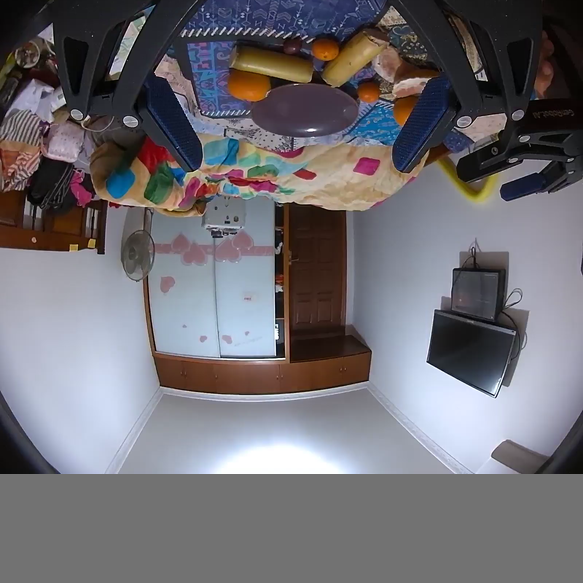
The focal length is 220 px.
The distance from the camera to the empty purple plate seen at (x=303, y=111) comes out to 0.4 meters.
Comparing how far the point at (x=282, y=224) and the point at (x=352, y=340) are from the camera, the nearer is the point at (x=282, y=224).
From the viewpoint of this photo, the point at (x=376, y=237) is 2.4 meters away.
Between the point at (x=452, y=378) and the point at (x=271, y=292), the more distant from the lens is the point at (x=271, y=292).
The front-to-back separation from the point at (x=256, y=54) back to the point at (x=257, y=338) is 1.9 meters.
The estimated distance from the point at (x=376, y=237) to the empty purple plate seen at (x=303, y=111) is 2.2 meters.
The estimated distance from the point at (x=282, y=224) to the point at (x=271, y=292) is 0.7 meters.
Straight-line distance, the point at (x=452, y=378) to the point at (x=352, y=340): 1.7 meters.
